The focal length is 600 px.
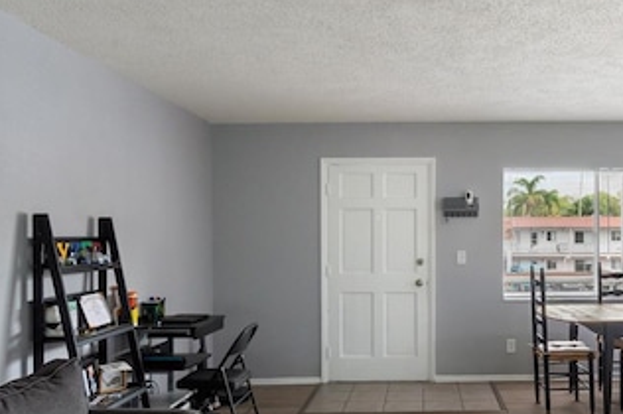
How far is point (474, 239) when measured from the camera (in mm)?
5495

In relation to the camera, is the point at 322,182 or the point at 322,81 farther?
the point at 322,182

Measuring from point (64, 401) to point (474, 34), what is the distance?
2.65 meters

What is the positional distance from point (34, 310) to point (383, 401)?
271cm

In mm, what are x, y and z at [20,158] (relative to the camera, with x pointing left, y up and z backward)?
(1369, 206, -3350)

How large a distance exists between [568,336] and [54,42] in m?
4.35

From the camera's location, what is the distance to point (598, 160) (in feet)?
17.5

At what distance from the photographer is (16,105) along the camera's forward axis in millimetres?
3362

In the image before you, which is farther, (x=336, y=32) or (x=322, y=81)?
(x=322, y=81)

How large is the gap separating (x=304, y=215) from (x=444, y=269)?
4.59 feet

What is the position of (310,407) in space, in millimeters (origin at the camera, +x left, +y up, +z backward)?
(2, -1619, -4819)

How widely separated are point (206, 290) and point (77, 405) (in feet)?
9.46

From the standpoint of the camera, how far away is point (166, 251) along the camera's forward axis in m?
4.94

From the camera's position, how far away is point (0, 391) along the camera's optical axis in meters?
2.68

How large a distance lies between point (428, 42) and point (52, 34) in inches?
77.7

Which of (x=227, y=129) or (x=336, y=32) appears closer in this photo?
(x=336, y=32)

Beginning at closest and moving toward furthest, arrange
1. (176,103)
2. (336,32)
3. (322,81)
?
(336,32) < (322,81) < (176,103)

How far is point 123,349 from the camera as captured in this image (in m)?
4.03

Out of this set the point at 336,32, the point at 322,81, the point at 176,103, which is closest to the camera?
the point at 336,32

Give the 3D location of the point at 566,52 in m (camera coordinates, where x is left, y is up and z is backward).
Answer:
(-1.50, 0.91, -3.47)

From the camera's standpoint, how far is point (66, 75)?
12.5ft

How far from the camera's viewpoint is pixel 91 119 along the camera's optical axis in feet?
13.3

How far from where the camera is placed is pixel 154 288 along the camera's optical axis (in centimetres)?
470
